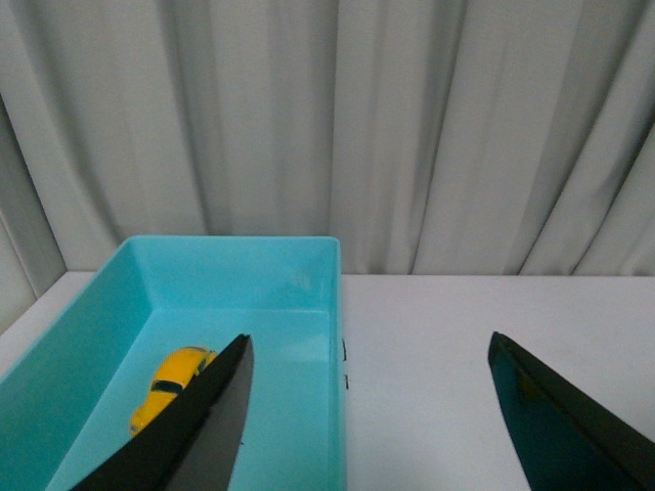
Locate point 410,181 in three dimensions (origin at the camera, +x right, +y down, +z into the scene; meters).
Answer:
(0.101, -0.084, 0.492)

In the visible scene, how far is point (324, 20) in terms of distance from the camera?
1.322 ft

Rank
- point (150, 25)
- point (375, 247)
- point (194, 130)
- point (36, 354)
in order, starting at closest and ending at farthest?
point (36, 354)
point (150, 25)
point (194, 130)
point (375, 247)

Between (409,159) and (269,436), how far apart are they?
0.329 meters

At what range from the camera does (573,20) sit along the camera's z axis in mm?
392

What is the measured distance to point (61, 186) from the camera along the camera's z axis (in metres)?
0.493

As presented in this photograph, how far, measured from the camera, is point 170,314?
50.2 cm

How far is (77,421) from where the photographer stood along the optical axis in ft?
1.164

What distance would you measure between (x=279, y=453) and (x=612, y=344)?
0.396 m

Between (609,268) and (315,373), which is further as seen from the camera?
(609,268)

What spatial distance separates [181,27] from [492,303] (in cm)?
48.2

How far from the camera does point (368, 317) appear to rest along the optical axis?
506mm

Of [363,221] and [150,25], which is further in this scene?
[363,221]

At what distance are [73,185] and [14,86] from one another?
4.51 inches

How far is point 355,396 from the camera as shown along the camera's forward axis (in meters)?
0.404

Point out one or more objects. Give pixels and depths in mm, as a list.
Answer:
- yellow beetle toy (169, 387): 355 mm
- turquoise bin (308, 268): 481 mm

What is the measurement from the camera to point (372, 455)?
350 mm

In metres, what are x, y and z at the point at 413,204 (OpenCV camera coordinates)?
(0.109, -0.060, 0.514)
